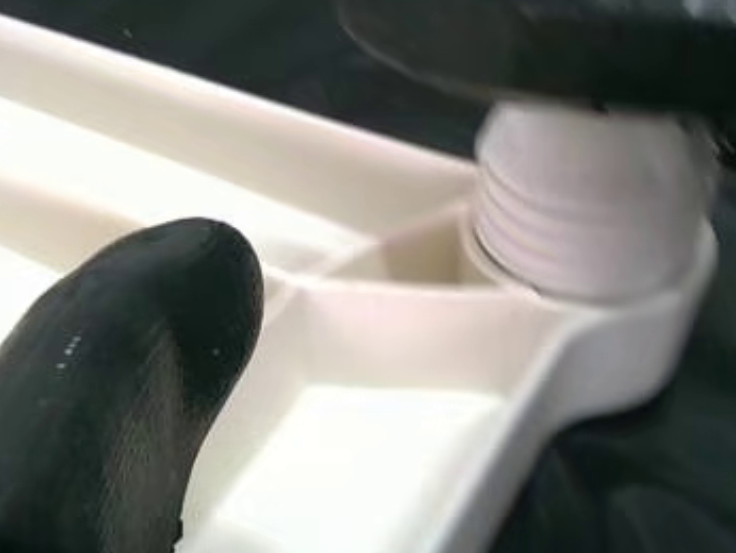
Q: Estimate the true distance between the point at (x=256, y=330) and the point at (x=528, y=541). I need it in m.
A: 0.121
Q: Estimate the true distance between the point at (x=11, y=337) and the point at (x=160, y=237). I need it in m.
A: 0.021
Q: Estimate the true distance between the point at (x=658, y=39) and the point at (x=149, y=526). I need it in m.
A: 0.090
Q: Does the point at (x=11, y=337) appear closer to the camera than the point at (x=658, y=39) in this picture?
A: Yes.
